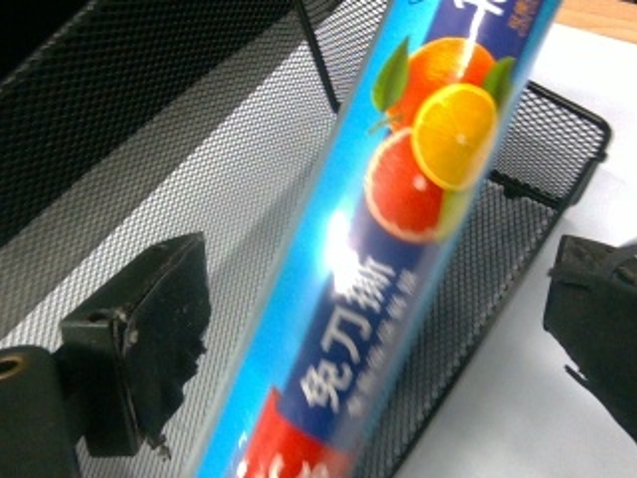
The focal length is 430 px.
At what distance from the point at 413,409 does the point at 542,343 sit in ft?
0.237

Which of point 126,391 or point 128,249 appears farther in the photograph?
point 128,249

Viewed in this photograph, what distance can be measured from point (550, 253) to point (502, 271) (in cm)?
2.7

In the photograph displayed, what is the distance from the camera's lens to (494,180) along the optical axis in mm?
251

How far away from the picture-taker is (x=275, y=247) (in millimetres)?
282

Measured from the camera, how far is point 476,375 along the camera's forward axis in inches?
8.40

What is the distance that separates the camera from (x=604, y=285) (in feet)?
0.240

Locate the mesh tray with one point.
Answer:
[92,160]

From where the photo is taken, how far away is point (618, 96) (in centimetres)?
25.8

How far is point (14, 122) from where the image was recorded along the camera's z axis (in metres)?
0.165

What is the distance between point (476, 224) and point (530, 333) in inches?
2.65

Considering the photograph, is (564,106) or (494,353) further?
(494,353)

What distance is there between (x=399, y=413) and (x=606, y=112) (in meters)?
0.217

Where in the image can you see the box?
(391, 220)

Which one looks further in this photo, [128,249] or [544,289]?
[128,249]

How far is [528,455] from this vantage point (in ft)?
0.631

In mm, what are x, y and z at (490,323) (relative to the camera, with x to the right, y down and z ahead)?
(71, 35, 175)

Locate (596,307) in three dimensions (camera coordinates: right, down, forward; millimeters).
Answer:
(50, 12, 76)

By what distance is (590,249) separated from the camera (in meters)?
0.080
